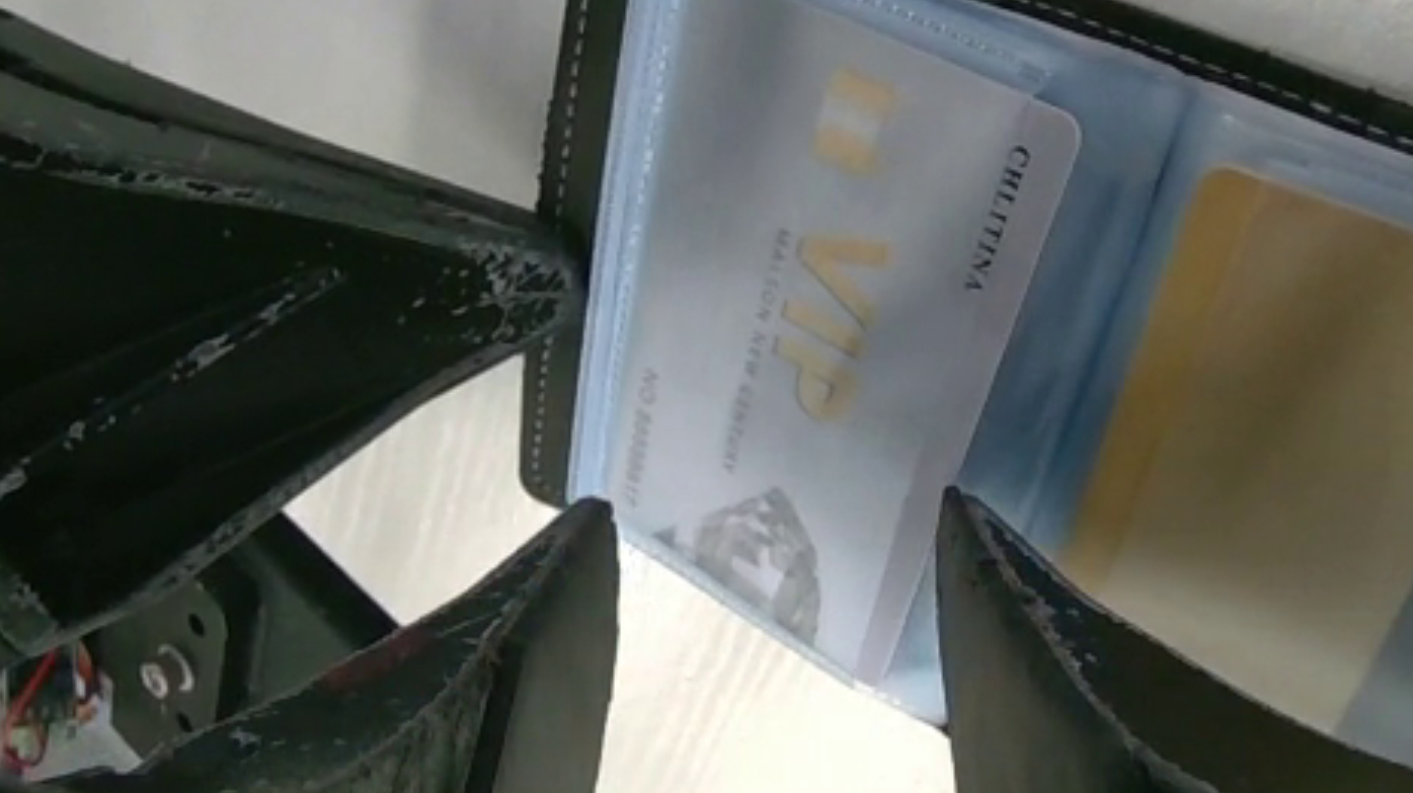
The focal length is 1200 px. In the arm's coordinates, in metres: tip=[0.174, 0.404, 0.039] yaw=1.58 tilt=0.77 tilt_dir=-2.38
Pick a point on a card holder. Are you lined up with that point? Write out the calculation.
Card holder: pixel (1378, 396)
Where the gripper would land, going straight down: (836, 481)
Gap right in the image ≈ 0.063 m
Gap up in the image ≈ 0.023 m
Image right, in the arm's axes = (cos(yaw), sin(yaw)) = (cos(1.58), sin(1.58)) = (-0.009, 1.000)
Image up, in the arm's axes = (-sin(yaw), cos(yaw)) = (-1.000, -0.009)
Move = gap right × image right + gap up × image up = 0.063 × (-0.009, 1.000) + 0.023 × (-1.000, -0.009) = (-0.024, 0.063) m
Target = tip + move = (0.174, 0.404) + (-0.024, 0.063) = (0.150, 0.467) m
Distance to move = √((-0.024)² + 0.063²) = 0.067 m
Lined up (within 0.02 m)? 0.067 ≥ 0.02, so no
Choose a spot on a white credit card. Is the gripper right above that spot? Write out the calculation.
White credit card: pixel (858, 195)
Where the gripper would land, going straight down: (836, 481)
Gap right in the image ≈ 0.002 m
Gap up in the image ≈ 0.039 m
Image right, in the arm's axes = (cos(yaw), sin(yaw)) = (cos(1.58), sin(1.58)) = (-0.009, 1.000)
Image up, in the arm's axes = (-sin(yaw), cos(yaw)) = (-1.000, -0.009)
Move = gap right × image right + gap up × image up = 0.002 × (-0.009, 1.000) + 0.039 × (-1.000, -0.009) = (-0.039, 0.002) m
Target = tip + move = (0.174, 0.404) + (-0.039, 0.002) = (0.135, 0.406) m
Distance to move = √((-0.039)² + 0.002²) = 0.039 m
Lined up (within 0.02 m)? 0.039 ≥ 0.02, so no
